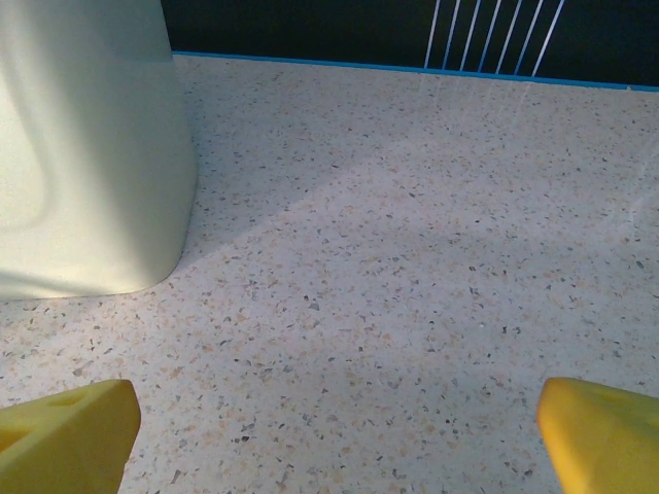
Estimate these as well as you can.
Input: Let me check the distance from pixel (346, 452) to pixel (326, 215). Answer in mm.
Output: 135 millimeters
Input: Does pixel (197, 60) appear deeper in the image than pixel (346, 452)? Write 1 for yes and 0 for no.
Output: 1
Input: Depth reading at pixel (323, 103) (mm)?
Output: 340 millimeters
